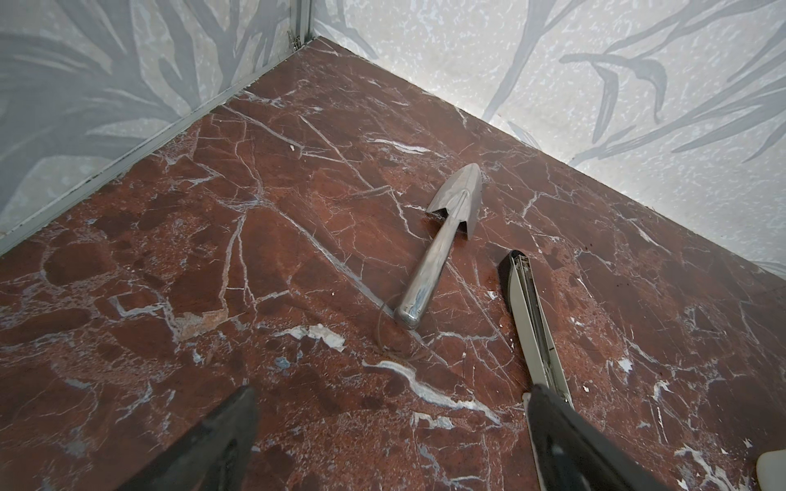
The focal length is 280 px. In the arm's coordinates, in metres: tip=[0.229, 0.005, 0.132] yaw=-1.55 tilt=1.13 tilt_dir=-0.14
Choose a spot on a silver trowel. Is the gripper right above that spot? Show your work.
Silver trowel: at (457, 200)
Spot straight below the gripper: (329, 435)
Error right in the picture ≈ 0.122 m
Error up in the picture ≈ 0.222 m
Picture right, in the arm's axes = (cos(yaw), sin(yaw)) = (cos(-1.55), sin(-1.55)) = (0.021, -1.000)
Picture up, in the arm's axes = (-sin(yaw), cos(yaw)) = (1.000, 0.021)
Move = error right × picture right + error up × picture up = 0.122 × (0.021, -1.000) + 0.222 × (1.000, 0.021) = (0.225, -0.117) m
Target = tip + move = (0.229, 0.005) + (0.225, -0.117) = (0.454, -0.112) m
Length of the move = √(0.225² + (-0.117)²) = 0.254 m
Lined up (within 0.02 m)? 0.254 ≥ 0.02, so no
